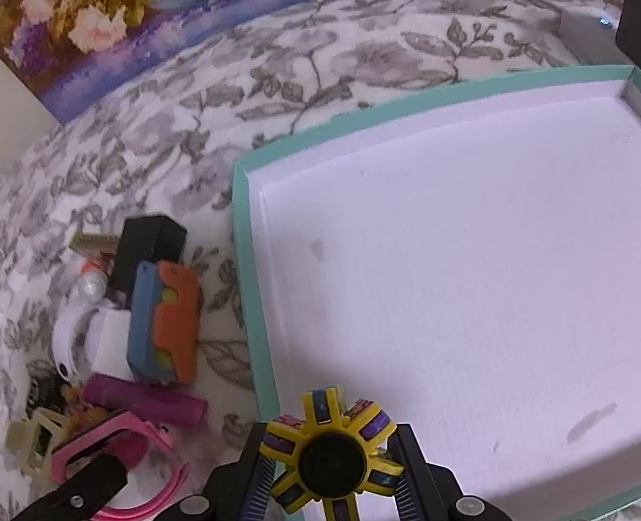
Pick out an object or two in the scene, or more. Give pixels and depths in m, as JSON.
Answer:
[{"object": "black box", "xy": [148, 248], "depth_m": 0.232}, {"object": "teal-rimmed white tray", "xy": [251, 293], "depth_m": 0.192}, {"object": "purple tube", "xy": [143, 399], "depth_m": 0.194}]

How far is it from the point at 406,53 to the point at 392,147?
0.11 meters

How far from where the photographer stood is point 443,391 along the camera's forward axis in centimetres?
16.3

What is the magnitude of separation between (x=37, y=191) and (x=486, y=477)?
0.57 metres

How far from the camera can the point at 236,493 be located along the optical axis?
0.237ft

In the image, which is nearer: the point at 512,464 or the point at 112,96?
the point at 512,464

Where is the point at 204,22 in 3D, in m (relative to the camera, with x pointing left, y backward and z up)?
(0.138, -0.387, 0.299)

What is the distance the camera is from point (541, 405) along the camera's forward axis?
14.5 centimetres

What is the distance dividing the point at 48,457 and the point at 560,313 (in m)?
0.33

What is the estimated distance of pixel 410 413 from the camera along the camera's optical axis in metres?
0.16

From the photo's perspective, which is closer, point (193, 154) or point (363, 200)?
point (363, 200)

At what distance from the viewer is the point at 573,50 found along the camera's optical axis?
23.6cm

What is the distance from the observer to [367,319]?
0.624 ft

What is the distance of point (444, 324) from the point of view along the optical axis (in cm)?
17.7

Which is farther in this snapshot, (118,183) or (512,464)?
(118,183)

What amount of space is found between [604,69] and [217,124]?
30.2 cm

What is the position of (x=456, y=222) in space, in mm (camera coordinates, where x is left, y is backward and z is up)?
(-73, -199, 23)

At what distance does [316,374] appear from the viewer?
18.6cm
